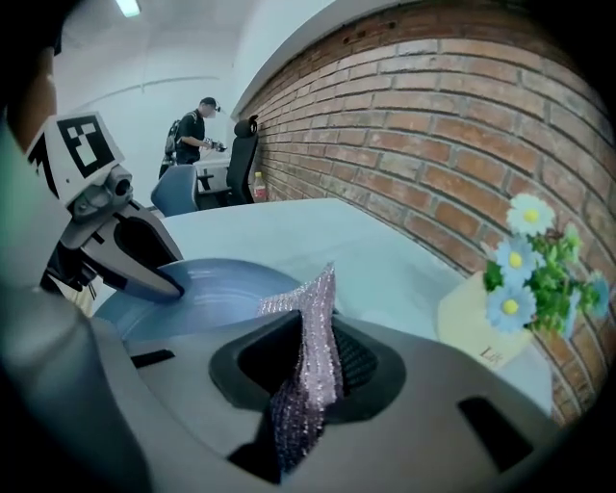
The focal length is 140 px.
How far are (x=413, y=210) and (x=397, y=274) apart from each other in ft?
0.649

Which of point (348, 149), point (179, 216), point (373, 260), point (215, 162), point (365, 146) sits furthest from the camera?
point (215, 162)

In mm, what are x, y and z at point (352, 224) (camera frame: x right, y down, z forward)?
(100, -43, 337)

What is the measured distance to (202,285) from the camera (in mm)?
131

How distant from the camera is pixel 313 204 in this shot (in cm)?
41.3

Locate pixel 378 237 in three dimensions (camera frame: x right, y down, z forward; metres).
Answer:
(0.149, -0.012, 0.302)

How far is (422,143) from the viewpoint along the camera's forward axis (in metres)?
0.244

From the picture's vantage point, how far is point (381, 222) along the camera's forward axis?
1.229ft

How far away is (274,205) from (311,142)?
390 millimetres

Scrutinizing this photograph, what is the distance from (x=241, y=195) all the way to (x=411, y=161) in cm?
110.5

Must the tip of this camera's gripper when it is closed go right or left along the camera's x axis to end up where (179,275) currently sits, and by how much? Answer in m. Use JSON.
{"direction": "left", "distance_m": 0.131}

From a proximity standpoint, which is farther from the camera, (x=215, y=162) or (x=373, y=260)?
(x=215, y=162)

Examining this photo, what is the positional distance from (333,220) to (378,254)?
0.457ft

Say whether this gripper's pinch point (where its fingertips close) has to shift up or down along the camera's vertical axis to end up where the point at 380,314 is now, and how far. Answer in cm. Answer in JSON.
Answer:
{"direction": "down", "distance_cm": 2.8}

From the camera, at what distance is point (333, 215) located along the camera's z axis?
36.8 cm

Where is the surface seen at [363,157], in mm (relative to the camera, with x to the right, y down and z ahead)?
(156, -253, 382)

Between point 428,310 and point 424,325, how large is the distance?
2.9cm

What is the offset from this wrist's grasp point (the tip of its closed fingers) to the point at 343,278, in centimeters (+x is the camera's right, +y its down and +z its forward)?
(5.0, -0.6, 8.2)

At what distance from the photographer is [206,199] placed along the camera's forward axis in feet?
2.733

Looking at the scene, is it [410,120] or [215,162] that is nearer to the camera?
[410,120]

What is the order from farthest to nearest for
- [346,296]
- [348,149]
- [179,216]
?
1. [348,149]
2. [179,216]
3. [346,296]

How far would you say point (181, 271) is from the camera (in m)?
0.123

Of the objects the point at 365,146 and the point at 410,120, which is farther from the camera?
the point at 365,146

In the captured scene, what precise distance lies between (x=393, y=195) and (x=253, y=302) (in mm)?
387

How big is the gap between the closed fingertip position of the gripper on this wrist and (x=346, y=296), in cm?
7.8

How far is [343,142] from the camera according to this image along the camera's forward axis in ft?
1.398

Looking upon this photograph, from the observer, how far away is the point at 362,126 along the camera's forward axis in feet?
1.155
